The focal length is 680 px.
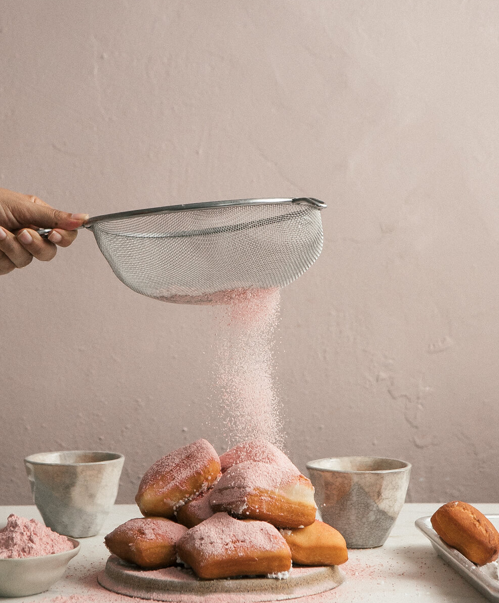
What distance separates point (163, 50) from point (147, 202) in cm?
33

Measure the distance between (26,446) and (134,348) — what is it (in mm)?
310

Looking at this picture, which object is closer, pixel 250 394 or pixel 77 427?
pixel 250 394

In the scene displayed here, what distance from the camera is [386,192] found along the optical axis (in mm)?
1494

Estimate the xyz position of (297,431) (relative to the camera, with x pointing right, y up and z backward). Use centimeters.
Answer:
(10, -28, -148)

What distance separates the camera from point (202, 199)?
4.77 ft

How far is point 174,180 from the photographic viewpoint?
1.46 meters

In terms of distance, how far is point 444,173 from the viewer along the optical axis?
1511 millimetres

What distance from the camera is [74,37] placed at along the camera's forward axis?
1.45 metres

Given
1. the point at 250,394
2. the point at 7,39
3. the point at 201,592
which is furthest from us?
the point at 7,39

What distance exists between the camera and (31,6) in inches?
56.7

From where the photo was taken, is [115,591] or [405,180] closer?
[115,591]

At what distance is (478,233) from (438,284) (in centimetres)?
14

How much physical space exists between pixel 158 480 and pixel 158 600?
0.15m

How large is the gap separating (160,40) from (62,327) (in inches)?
25.5

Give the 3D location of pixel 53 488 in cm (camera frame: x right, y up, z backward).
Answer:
(-25, -24, -87)

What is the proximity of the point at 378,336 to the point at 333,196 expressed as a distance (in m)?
0.32

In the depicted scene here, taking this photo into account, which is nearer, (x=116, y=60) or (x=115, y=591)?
(x=115, y=591)

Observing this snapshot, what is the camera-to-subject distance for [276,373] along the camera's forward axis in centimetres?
147

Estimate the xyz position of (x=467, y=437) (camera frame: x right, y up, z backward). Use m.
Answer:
(0.48, -0.30, -1.52)

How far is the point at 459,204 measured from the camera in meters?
1.52

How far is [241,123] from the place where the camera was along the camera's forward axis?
4.82 feet

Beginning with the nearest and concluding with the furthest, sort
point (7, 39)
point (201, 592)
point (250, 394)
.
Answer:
point (201, 592), point (250, 394), point (7, 39)
